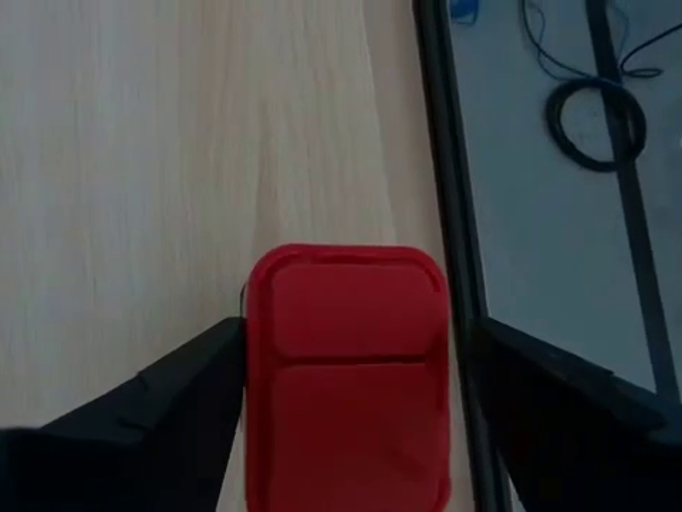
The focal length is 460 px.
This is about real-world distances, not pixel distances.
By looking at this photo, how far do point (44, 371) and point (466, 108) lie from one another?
127.4 centimetres

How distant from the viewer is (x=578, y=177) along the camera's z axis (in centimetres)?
133.4

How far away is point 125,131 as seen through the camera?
0.176 meters

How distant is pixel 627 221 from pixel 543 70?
493 millimetres

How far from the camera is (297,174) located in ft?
0.625

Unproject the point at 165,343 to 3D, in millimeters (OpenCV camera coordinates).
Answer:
(-67, 33, 171)

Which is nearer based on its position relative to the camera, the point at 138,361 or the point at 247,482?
the point at 247,482

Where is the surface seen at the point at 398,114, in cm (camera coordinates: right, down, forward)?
(4.4, -11.0, 36.3)

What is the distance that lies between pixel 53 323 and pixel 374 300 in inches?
4.98

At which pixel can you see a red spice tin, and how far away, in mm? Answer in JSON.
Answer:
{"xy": [345, 371], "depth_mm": 103}

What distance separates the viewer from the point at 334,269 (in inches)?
4.17

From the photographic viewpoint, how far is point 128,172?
0.572 feet

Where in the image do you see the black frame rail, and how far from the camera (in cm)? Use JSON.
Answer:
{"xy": [461, 214], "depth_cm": 34.0}

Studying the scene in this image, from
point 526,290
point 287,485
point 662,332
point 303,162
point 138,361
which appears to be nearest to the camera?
point 287,485

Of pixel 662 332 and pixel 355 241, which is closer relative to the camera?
pixel 355 241

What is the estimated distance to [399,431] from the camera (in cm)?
10.5

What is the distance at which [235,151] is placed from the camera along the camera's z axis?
0.185 meters

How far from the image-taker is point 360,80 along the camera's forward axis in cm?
20.2

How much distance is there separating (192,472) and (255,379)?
30mm
